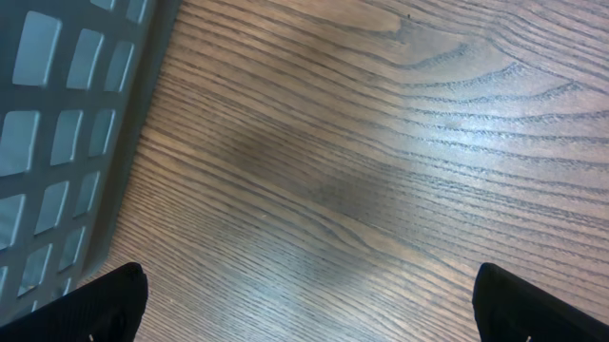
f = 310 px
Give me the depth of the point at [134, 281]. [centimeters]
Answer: 8.8
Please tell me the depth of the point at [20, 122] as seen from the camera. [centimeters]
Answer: 11.6
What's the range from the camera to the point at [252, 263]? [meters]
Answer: 0.218
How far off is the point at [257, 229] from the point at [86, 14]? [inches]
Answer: 5.8
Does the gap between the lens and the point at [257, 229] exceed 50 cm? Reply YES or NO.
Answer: NO
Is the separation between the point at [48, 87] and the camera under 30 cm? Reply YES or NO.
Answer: YES
